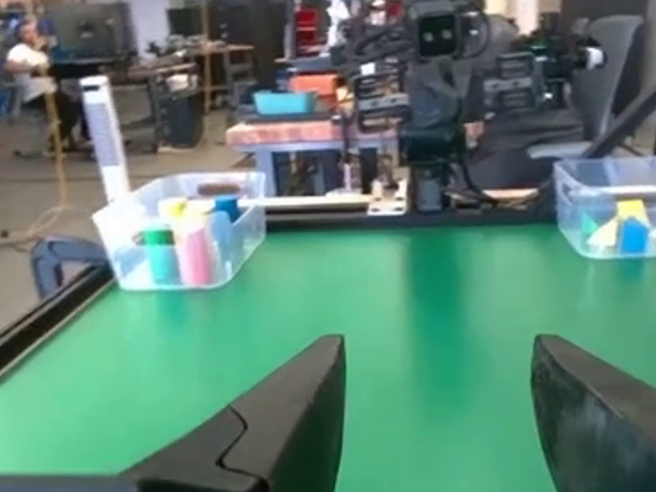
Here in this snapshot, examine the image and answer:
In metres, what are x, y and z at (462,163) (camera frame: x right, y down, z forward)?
(0.173, -0.106, 0.730)

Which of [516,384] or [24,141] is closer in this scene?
[516,384]

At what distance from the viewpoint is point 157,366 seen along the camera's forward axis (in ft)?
1.600

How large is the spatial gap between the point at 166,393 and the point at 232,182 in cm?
35.9

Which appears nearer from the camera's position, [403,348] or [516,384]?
[516,384]

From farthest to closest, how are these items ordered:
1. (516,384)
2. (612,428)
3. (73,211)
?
1. (73,211)
2. (516,384)
3. (612,428)

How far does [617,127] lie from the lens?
0.679 meters

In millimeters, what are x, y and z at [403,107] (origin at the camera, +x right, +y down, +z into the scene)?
(74, -133, 559)

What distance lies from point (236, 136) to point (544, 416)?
179.6 cm

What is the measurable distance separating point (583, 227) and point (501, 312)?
0.168 meters

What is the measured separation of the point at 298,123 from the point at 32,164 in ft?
13.766

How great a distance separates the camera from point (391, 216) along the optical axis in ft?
2.486

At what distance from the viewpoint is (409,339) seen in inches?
19.07

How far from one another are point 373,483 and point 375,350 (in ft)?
0.506

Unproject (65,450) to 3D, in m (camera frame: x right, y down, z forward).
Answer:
(-0.172, 0.135, 0.396)

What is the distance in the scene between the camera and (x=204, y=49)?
5121 mm

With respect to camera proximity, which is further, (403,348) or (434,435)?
(403,348)

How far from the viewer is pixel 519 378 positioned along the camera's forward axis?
41.2 centimetres

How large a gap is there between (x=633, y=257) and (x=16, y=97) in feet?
17.557

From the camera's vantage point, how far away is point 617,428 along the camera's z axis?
70 millimetres

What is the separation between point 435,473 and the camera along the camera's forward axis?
1.086ft

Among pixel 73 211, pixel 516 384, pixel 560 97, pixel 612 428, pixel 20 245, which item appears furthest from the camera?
pixel 73 211

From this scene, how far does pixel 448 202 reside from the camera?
75.5cm
